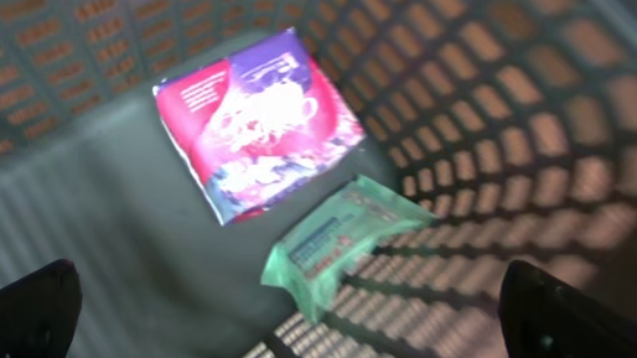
**Question:** If the image gets a direction arrow showing which way the green packet at (364, 213) must move to reach the gripper, does it point right or left?
**Answer:** left

**Question:** To put the basket at (13, 107) dead centre, is aiming the camera a bit more to the right the correct fix?
**Answer:** no

